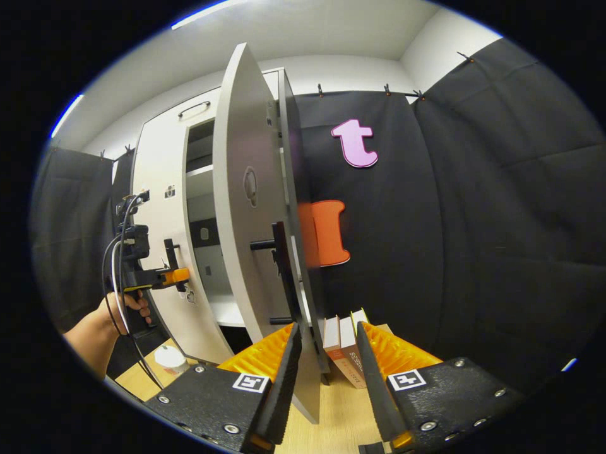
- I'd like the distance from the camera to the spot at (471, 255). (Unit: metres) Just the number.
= 0.580
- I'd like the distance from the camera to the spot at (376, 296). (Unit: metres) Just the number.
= 0.779
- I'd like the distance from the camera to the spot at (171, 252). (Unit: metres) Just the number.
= 0.385
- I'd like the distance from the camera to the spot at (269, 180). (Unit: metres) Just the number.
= 0.290
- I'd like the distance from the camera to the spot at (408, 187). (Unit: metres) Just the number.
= 0.756
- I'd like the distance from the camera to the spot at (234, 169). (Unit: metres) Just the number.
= 0.173
